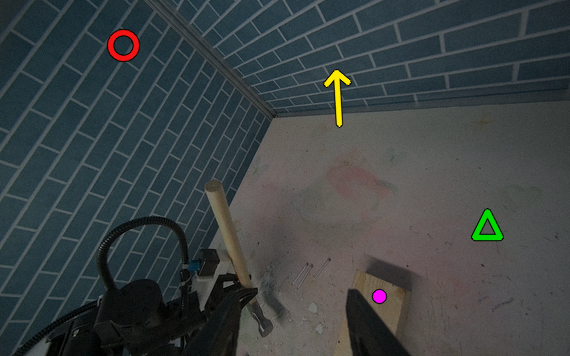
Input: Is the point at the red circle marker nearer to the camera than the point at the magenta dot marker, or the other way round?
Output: point at the magenta dot marker
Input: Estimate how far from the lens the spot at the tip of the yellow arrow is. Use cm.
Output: 51.0
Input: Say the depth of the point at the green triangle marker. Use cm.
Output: 29.9
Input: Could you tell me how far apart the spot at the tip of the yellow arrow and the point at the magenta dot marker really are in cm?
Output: 47.4
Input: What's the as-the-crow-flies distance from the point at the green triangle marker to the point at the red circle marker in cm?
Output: 89.5
